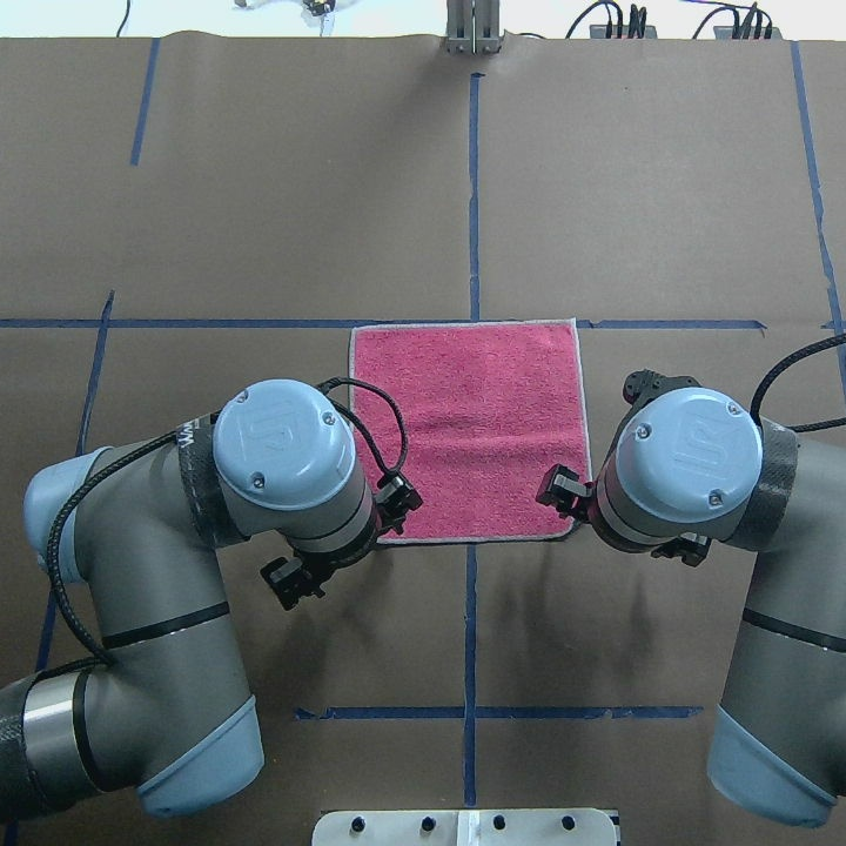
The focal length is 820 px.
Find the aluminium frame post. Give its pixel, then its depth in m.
(471, 26), 0.989 m
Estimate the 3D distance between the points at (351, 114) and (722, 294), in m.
0.489
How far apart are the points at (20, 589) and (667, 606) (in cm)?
62.3
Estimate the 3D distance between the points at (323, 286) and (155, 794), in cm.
57.4
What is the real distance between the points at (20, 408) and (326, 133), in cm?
46.0
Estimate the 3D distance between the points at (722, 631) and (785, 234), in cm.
45.9
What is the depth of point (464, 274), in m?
0.923
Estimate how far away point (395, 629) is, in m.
0.784
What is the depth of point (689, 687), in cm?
76.6
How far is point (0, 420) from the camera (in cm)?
85.5
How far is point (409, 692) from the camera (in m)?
0.762
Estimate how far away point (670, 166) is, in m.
0.976
